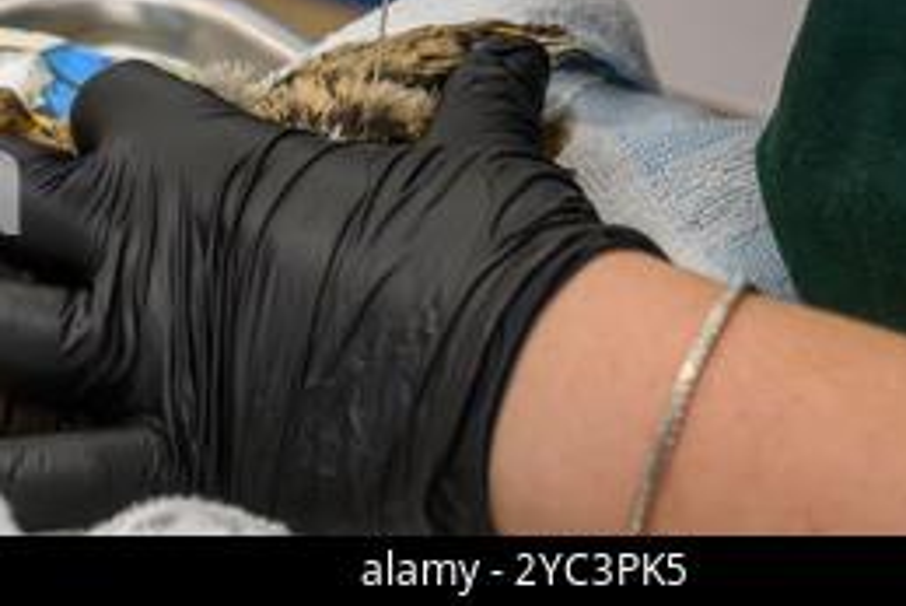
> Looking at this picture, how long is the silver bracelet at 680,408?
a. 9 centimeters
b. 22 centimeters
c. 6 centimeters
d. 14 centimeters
c.
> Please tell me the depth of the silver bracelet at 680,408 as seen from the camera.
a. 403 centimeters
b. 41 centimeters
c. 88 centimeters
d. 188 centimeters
c.
